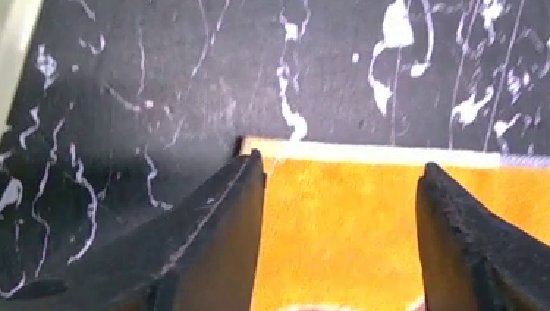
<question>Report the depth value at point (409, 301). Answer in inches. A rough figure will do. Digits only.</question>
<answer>10</answer>
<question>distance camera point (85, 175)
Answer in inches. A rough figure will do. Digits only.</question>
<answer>9</answer>
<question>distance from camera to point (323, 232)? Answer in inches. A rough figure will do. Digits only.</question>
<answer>10</answer>
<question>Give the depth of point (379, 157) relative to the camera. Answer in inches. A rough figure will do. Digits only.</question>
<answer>10</answer>
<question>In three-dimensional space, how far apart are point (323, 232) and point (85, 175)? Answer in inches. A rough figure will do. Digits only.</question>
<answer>4</answer>
